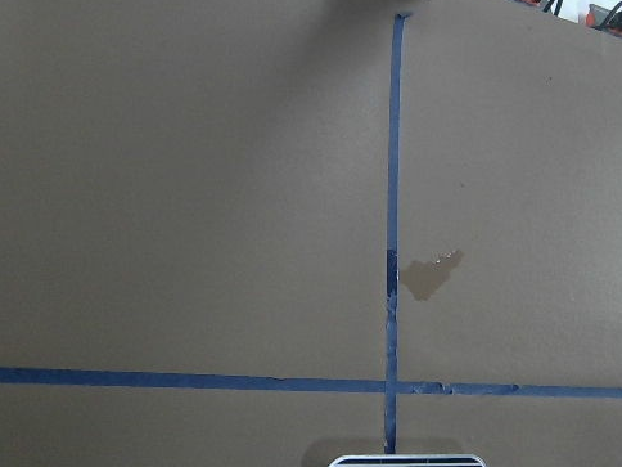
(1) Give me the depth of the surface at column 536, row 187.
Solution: Approximately 588 millimetres.
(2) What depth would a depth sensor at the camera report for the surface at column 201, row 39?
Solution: Approximately 487 millimetres.
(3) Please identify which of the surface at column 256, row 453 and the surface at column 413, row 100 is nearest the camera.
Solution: The surface at column 256, row 453.
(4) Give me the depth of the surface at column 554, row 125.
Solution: Approximately 612 millimetres.
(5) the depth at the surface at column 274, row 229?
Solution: Approximately 480 millimetres.
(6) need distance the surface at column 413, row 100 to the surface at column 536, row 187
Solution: Approximately 156 millimetres.
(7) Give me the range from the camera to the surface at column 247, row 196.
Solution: Approximately 477 millimetres.
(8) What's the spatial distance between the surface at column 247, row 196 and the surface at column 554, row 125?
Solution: Approximately 343 millimetres.
